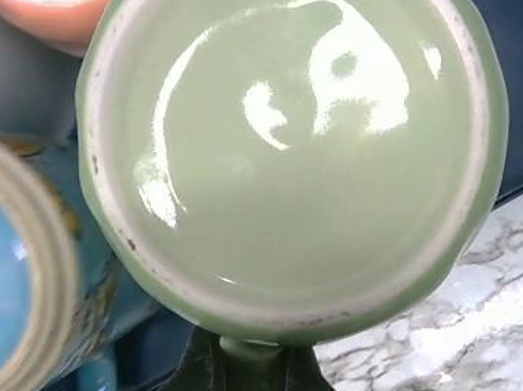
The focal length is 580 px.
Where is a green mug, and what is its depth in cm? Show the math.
Position in the image: (295, 98)
Edges: (82, 180), (500, 69)
Span in the image = √((500 - 82)² + (180 - 69)²) = 432 px
Real span ≈ 7.4 cm
Depth = focal length · real span / span in the image = 580 · 7.4 / 432 = 9.9 cm
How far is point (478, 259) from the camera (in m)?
0.25
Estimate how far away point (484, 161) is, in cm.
9.6
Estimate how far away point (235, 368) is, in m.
0.11
